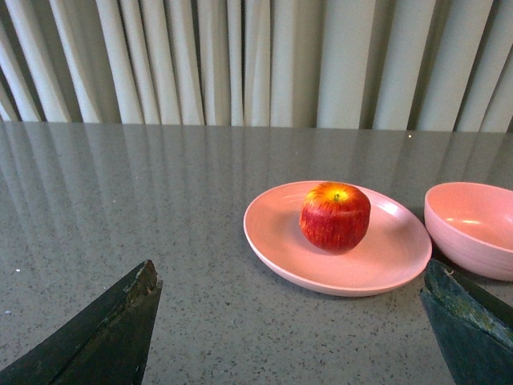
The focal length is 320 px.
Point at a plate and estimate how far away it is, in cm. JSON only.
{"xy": [272, 240], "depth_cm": 35.0}
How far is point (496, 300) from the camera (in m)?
0.078
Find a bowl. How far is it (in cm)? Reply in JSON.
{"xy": [474, 228], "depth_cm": 37.3}
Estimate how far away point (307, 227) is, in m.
0.321
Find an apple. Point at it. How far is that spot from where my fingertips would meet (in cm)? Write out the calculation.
Where the fingertips would meet: at (284, 264), depth: about 10.2 cm
Apple: at (335, 217), depth: about 30.1 cm
Ahead = object depth - fingertip depth = 30.1 - 10.2 = 19.9 cm
Right of the fingertips: about 6.6 cm
Down from the fingertips: about -0.2 cm
Total distance = sqrt(ahead^2 + right^2 + down^2) = sqrt(19.9^2 + 6.6^2 + (-0.2)^2) = 21.0 cm
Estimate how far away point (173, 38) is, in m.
0.631
